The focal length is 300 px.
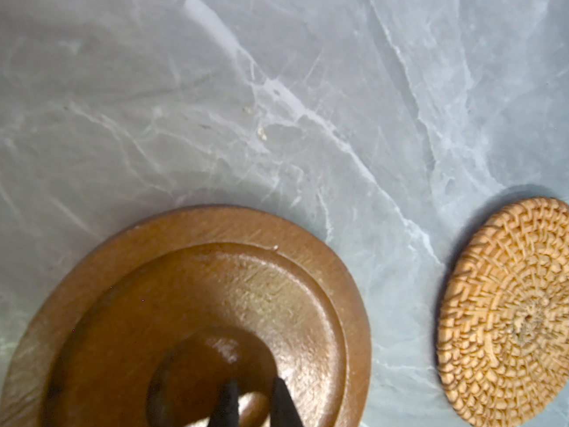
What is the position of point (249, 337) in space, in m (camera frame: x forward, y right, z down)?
(0.089, -0.011, 0.036)

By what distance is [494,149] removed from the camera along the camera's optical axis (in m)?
0.140

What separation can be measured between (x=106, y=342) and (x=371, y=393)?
0.343 feet

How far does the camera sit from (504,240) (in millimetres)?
138

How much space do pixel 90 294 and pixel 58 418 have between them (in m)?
0.032

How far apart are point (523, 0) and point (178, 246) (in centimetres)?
16.8

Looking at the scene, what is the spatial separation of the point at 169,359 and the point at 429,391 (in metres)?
0.118

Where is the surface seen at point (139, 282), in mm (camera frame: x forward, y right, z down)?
(76, -40, 17)

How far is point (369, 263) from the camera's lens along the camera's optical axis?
0.117 meters

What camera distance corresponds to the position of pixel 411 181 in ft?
0.401

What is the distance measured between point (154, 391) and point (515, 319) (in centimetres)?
16.1

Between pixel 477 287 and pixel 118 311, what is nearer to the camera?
pixel 118 311

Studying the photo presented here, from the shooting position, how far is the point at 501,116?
0.458 ft

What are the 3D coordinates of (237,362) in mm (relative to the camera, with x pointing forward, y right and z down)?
(88, -15, 43)

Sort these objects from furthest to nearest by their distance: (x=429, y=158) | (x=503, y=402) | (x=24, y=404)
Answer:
(x=503, y=402), (x=429, y=158), (x=24, y=404)

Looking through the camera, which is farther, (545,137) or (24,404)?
(545,137)

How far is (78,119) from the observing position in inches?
2.91

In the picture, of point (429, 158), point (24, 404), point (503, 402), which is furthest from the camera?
point (503, 402)

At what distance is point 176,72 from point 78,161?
0.035 m

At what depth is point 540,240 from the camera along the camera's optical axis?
148mm

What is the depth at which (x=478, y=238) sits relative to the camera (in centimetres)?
13.3

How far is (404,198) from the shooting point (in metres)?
0.122
